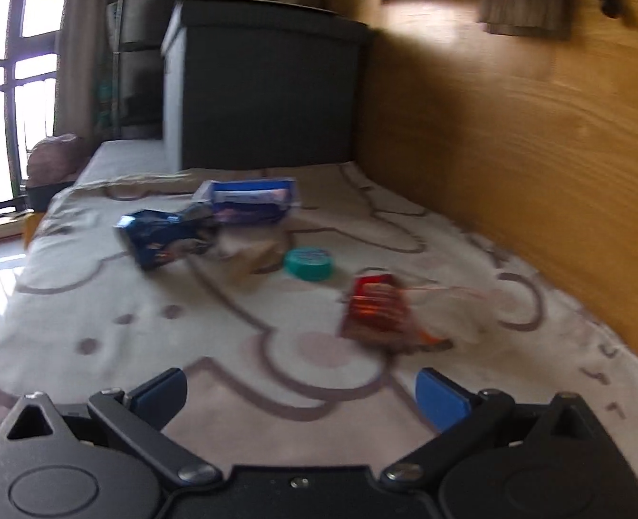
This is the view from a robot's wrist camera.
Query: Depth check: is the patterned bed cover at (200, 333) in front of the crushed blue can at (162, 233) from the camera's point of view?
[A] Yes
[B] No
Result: A
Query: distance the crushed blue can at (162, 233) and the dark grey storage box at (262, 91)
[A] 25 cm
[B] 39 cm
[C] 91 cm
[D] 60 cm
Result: B
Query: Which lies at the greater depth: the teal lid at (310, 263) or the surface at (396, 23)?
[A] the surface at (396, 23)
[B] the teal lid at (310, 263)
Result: A
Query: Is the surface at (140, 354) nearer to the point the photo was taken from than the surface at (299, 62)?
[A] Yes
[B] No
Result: A
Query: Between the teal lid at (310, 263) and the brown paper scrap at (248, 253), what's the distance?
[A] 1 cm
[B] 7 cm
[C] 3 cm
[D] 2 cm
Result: B
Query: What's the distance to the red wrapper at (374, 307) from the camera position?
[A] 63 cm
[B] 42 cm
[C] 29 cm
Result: C
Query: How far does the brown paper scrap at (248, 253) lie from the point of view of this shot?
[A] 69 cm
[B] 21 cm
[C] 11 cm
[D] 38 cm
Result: D
